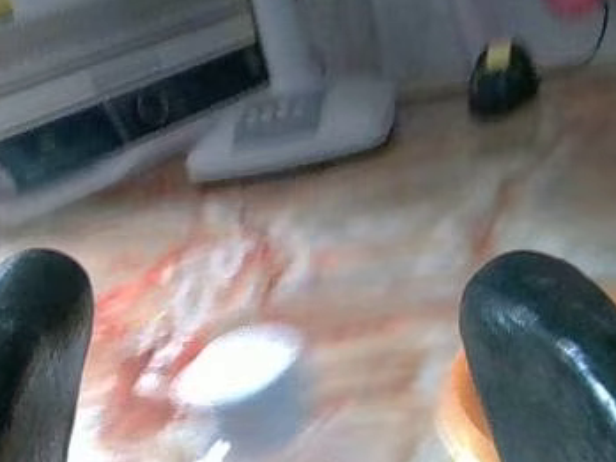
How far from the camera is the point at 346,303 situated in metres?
0.490

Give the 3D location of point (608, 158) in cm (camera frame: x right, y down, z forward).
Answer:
(24.8, -6.0, 63.0)

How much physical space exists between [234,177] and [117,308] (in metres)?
0.308

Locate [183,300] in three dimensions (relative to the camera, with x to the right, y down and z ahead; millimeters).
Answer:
(-97, 54, 554)

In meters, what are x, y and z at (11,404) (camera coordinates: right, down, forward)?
(-0.028, 0.017, 0.065)

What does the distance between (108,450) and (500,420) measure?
34.2cm

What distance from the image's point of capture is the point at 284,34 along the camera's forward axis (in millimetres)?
903

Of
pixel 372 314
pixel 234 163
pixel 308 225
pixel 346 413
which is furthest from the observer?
pixel 234 163

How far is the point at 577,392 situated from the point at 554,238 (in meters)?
0.458

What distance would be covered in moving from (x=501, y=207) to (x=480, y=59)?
0.319 metres

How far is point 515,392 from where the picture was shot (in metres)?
0.091

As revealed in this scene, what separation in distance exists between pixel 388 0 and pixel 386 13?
1.9 cm

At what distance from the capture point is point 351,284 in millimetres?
514

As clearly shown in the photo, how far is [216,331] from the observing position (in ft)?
1.618

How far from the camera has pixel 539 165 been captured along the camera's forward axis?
0.648 meters

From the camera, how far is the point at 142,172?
986mm

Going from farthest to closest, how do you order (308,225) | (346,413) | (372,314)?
(308,225), (372,314), (346,413)

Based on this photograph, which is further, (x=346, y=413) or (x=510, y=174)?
(x=510, y=174)

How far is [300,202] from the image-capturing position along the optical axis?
70.8 centimetres

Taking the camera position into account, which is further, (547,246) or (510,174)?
(510,174)

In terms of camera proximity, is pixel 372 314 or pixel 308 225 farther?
pixel 308 225

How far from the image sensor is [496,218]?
562mm

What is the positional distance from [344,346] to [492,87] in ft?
1.518
